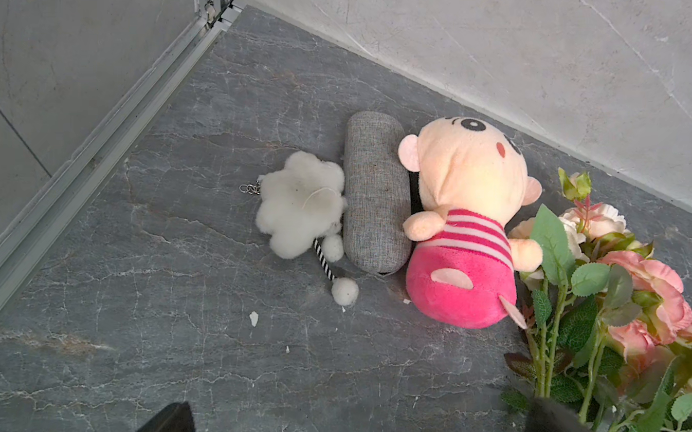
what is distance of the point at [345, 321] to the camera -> Roughly 11.1 inches.
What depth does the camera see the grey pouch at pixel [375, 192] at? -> Roughly 12.0 inches.
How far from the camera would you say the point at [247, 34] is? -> Roughly 16.3 inches.
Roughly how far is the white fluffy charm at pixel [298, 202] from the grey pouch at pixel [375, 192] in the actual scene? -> Roughly 2.7 inches.
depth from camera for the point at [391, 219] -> Roughly 11.7 inches.
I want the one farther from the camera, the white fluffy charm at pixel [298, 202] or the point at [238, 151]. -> The point at [238, 151].
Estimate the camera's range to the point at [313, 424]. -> Roughly 9.6 inches.
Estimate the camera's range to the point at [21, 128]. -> Roughly 11.2 inches.
